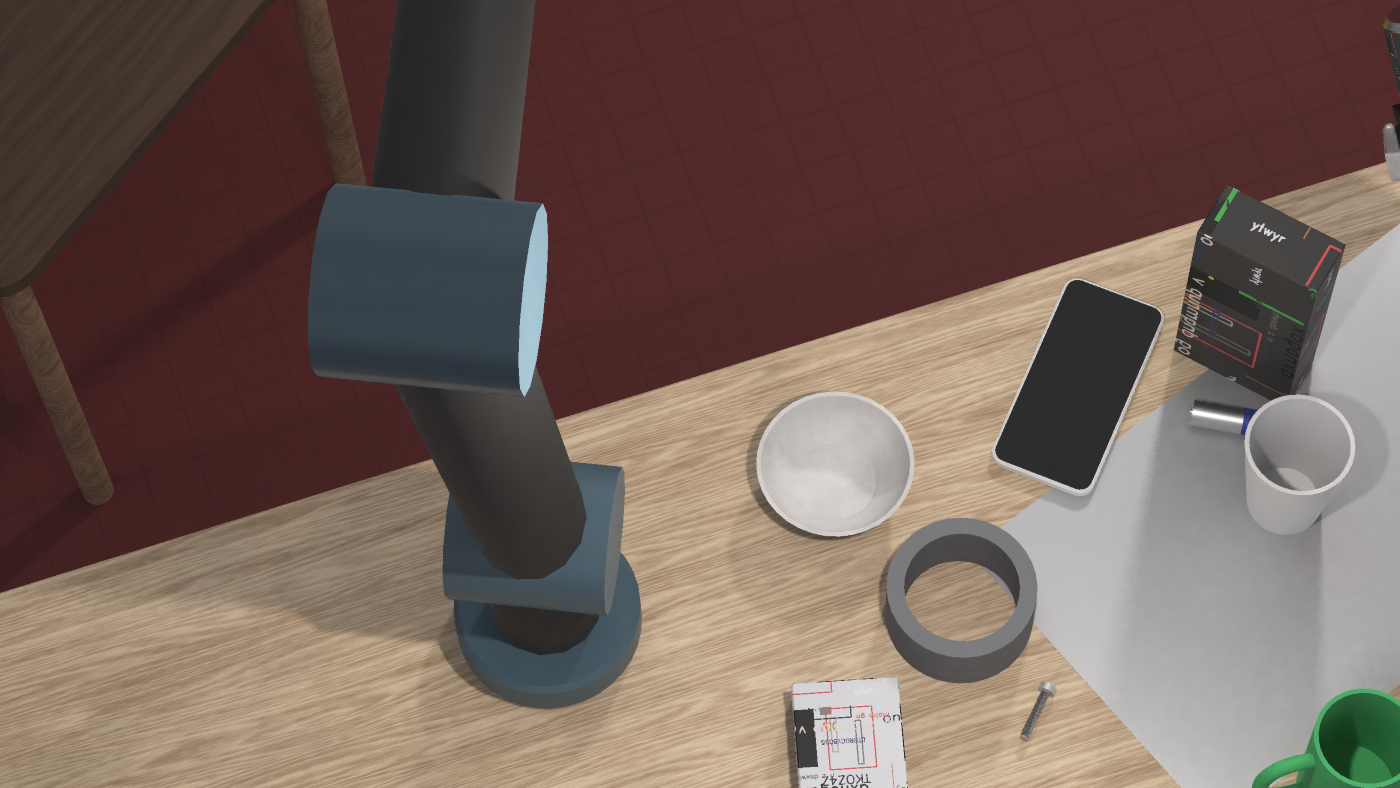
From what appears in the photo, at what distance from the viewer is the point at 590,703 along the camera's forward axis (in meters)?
2.559

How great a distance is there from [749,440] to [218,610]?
0.377 metres

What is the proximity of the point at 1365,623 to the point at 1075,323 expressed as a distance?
28.7 centimetres

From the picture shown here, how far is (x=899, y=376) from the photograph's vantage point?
2.653 metres

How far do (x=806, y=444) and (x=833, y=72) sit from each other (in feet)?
3.635

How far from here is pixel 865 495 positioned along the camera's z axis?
261.2 cm

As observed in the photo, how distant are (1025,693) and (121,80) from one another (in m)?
1.028

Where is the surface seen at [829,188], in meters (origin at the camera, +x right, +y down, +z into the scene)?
(0.122, -0.193, 3.627)

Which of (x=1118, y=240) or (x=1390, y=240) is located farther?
(x=1118, y=240)

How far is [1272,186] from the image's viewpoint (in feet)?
11.862

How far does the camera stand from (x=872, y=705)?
2521 millimetres

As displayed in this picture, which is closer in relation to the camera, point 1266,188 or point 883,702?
point 883,702

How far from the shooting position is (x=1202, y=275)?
8.331 feet

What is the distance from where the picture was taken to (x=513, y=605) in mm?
2441

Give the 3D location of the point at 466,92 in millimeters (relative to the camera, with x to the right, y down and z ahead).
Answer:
(-117, -151, 1931)

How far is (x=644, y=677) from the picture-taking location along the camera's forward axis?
256.6 cm

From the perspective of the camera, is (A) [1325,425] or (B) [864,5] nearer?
(A) [1325,425]

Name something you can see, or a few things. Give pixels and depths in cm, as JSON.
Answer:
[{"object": "bolt", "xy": [1038, 706], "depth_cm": 254.2}, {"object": "cup", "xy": [1295, 461], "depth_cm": 260.3}]
